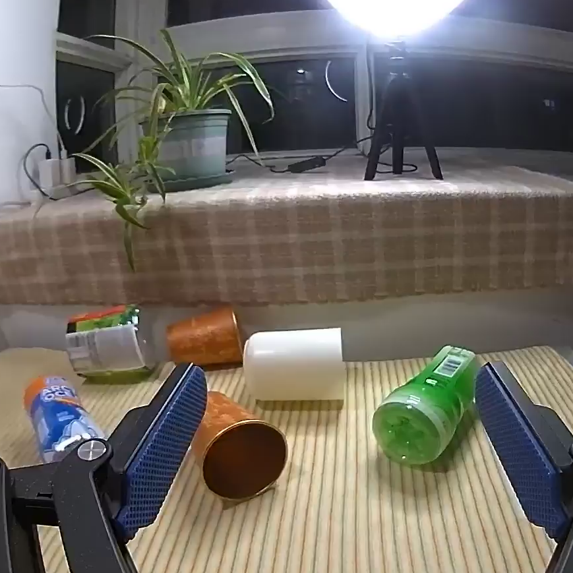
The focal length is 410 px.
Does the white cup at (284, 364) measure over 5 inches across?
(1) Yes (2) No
(2)
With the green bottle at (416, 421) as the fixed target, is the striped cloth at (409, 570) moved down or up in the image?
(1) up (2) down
(1)
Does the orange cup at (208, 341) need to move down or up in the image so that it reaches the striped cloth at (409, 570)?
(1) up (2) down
(2)
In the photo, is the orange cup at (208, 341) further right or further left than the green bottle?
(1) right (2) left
(2)
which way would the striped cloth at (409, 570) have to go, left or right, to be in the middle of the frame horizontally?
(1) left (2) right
(1)
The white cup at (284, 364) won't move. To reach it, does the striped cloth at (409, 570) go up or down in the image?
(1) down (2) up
(2)
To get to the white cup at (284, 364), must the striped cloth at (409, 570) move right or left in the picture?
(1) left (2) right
(1)
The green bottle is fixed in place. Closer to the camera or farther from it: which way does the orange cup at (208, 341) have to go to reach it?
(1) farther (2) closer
(2)
